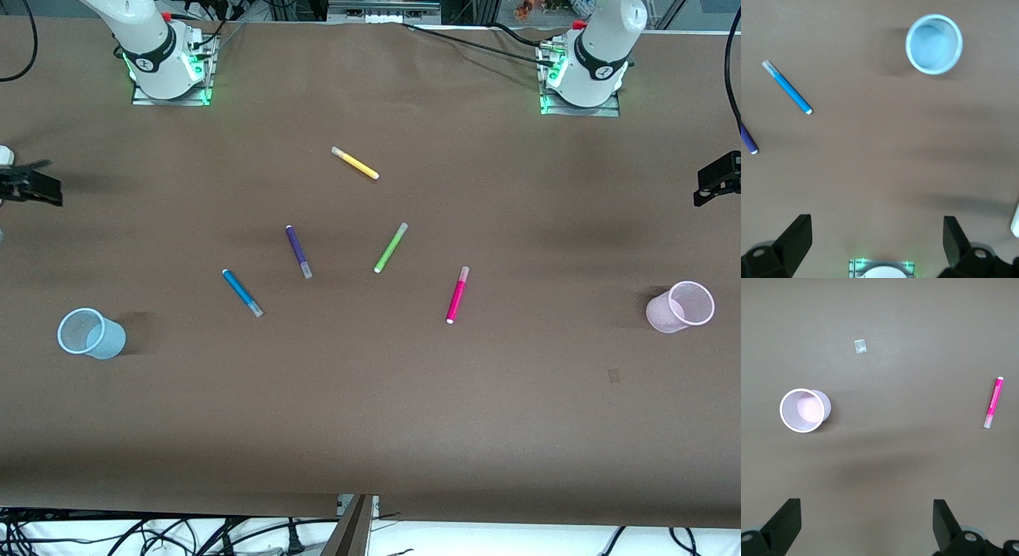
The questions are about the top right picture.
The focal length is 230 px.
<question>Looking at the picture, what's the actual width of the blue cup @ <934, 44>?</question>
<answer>About 9.5 centimetres</answer>
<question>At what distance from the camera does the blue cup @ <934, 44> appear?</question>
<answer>About 44.5 centimetres</answer>
